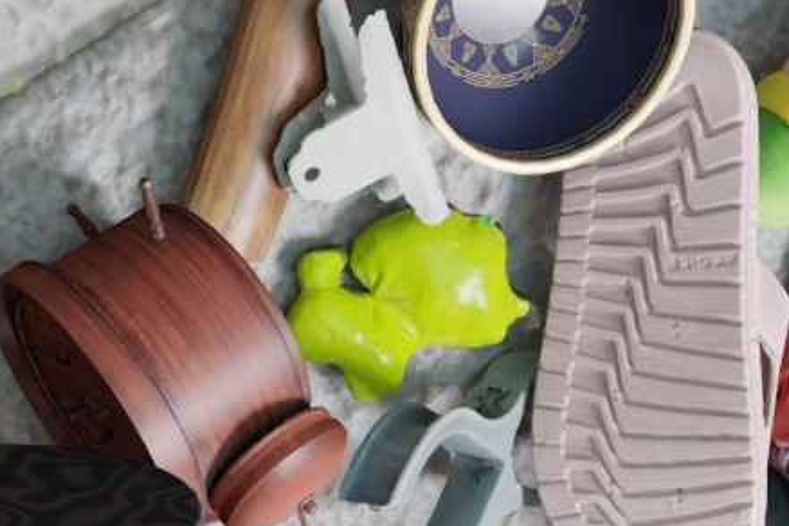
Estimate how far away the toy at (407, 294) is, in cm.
68.5
